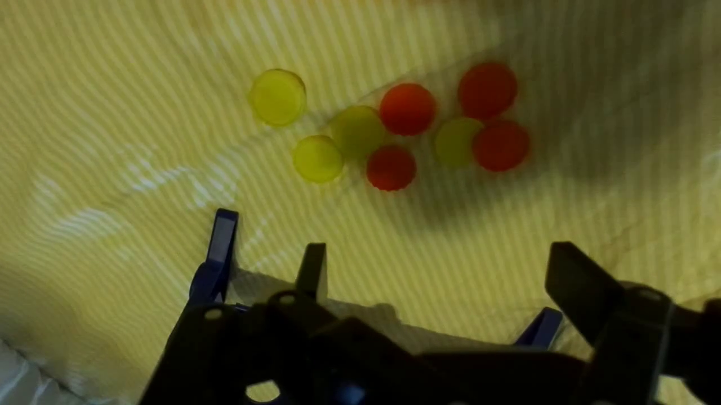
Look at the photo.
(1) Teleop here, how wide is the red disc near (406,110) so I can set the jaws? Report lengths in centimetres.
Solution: 3.2 centimetres
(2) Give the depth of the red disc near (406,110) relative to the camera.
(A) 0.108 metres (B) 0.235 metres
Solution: (B)
